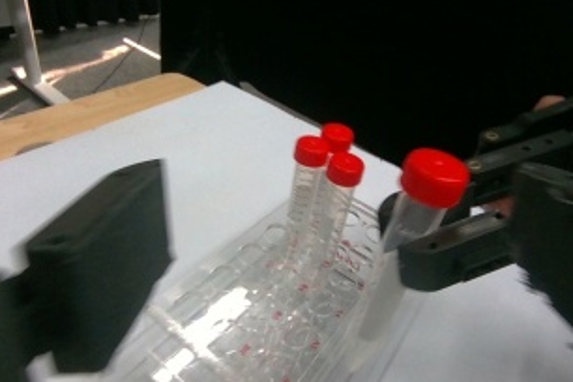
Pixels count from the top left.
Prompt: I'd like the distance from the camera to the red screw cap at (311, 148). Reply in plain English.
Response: It's about 23.6 centimeters away.

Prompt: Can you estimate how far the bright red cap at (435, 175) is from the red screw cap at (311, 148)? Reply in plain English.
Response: approx 11.3 centimeters

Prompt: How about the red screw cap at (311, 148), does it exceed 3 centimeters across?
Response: no

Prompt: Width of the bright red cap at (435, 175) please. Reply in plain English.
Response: The bright red cap at (435, 175): about 2.1 centimeters.

